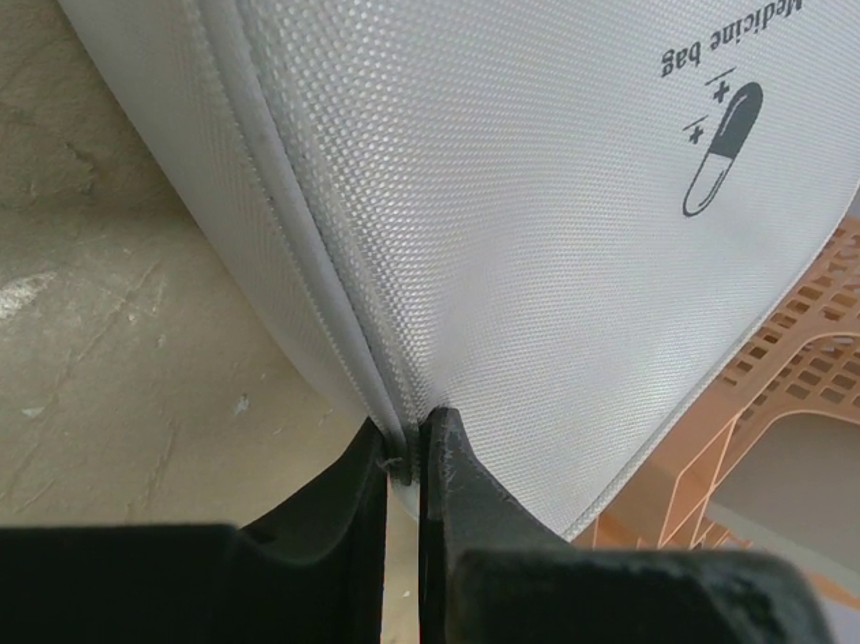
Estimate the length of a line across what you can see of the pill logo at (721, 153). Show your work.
Physical span ≈ 4.0 cm
Endpoints: (690, 215), (756, 84)
Span in pixels = sqrt((756 - 690)^2 + (215 - 84)^2) = 147 px
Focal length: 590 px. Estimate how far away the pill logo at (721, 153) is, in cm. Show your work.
Depth = focal length * physical span / span in pixels = 590 * 4.0 / 147 = 16.1 cm
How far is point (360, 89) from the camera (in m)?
0.091
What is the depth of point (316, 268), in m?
0.101
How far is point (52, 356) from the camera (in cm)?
15.8
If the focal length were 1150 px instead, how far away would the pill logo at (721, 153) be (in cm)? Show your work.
Depth = focal length * physical span / span in pixels = 1150 * 4.0 / 147 = 31.3 cm
